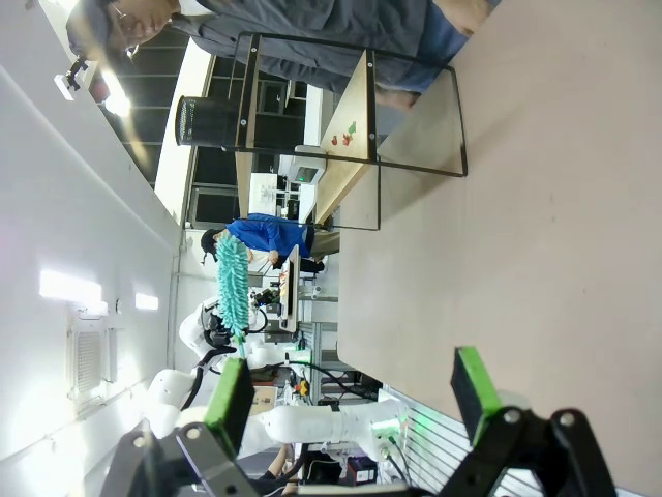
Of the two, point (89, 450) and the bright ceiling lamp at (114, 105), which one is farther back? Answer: the bright ceiling lamp at (114, 105)
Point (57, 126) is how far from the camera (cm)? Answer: 188.1 cm
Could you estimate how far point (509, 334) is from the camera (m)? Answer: 0.415 m
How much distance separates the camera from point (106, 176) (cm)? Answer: 274.7 cm
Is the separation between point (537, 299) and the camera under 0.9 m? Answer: yes
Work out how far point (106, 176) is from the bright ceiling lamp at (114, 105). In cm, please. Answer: 250.9 cm
